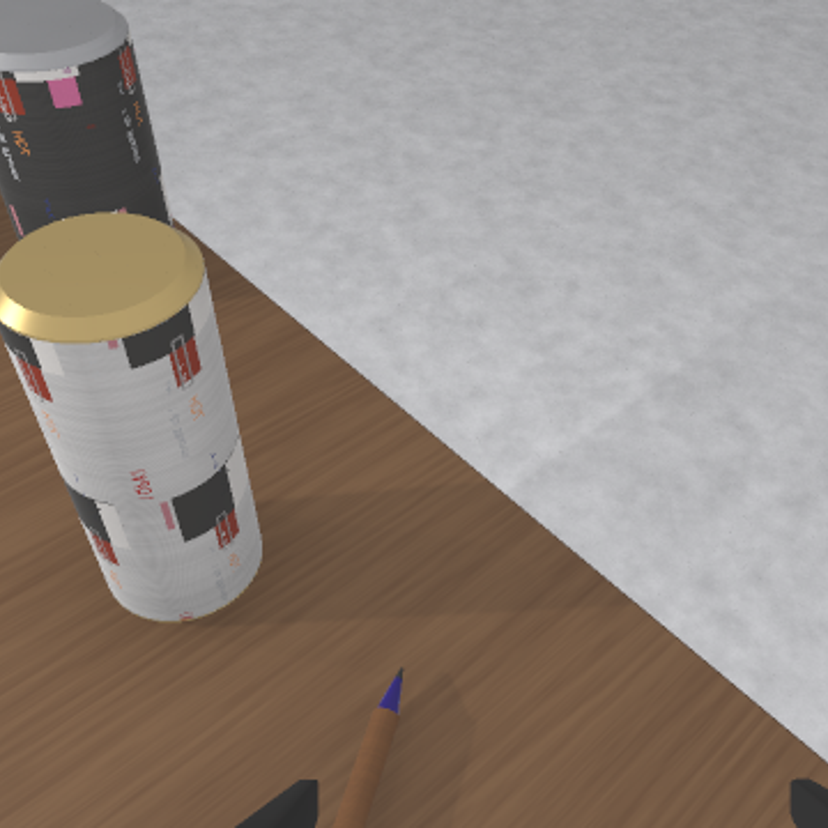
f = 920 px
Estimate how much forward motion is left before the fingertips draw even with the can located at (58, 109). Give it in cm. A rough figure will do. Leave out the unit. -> 20
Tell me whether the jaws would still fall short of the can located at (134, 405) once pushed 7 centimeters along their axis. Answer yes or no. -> yes
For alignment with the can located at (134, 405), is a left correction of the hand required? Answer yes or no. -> yes
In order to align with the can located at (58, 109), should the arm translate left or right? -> left
